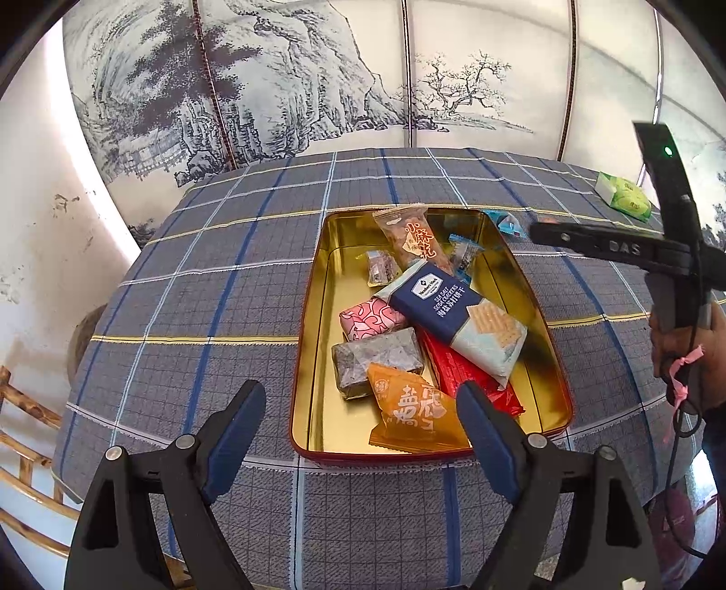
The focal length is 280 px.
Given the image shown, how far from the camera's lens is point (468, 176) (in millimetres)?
440

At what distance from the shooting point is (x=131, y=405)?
0.20 metres

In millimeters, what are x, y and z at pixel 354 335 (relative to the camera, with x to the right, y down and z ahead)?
(-6, 20, 212)

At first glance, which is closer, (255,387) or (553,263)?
(255,387)

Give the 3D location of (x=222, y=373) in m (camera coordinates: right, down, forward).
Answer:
(-0.123, 0.057, 0.222)

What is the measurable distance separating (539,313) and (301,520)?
22.3cm

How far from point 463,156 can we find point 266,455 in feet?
2.04

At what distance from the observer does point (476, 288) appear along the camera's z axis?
0.866 ft

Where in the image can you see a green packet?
(624, 195)

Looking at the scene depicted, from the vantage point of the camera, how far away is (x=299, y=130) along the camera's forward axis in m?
0.60

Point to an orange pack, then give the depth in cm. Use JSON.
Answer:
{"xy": [415, 418], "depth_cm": 14.9}

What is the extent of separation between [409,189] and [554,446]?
415 mm

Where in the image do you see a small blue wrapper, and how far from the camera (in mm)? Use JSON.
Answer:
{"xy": [508, 223], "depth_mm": 304}

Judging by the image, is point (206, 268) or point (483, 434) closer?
point (483, 434)

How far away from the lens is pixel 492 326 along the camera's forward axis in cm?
19.8

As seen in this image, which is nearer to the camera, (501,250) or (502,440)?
(502,440)

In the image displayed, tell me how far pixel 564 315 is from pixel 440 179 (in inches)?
12.25

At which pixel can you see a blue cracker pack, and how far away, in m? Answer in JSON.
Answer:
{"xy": [449, 313], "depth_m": 0.205}

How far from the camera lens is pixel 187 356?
236mm

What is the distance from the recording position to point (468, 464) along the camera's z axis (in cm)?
16.2

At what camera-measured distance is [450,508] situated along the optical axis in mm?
143
